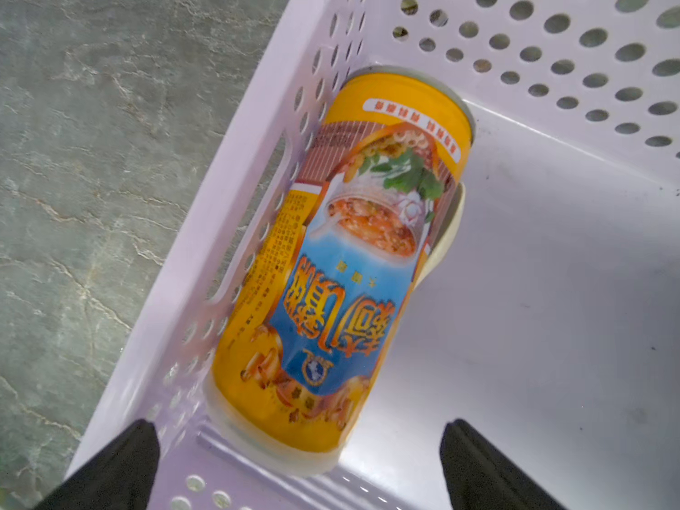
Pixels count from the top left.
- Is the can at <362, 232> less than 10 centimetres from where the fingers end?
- yes
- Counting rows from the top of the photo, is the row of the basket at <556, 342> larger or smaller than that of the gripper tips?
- The row number is smaller for the basket at <556, 342>.
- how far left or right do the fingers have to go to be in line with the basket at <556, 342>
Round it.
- 14 centimetres to the right.
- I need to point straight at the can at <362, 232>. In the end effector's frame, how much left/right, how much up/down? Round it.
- It's 2 centimetres to the right and 5 centimetres up.
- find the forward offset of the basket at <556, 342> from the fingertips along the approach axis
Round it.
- Still 7 centimetres.
